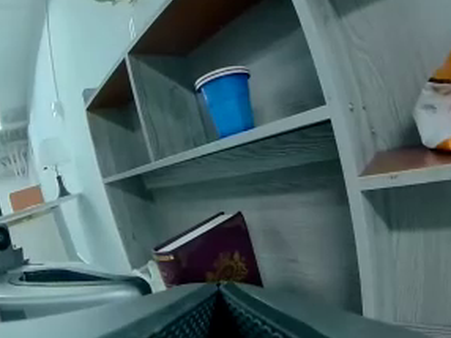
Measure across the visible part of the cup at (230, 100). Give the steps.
Real size ≈ 6.1 cm
Endpoints: (205, 109), (250, 94)
Apparent size = √((250 - 205)² + (109 - 94)²) = 47 px
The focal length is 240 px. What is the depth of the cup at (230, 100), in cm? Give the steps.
Depth = focal length · real size / apparent size = 240 · 6.1 / 47 = 31.1 cm
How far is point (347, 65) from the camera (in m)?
0.234
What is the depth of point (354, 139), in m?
0.198
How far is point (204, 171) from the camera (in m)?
0.513
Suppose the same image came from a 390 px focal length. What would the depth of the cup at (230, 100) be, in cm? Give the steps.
Depth = focal length · real size / apparent size = 390 · 6.1 / 47 = 50.6 cm
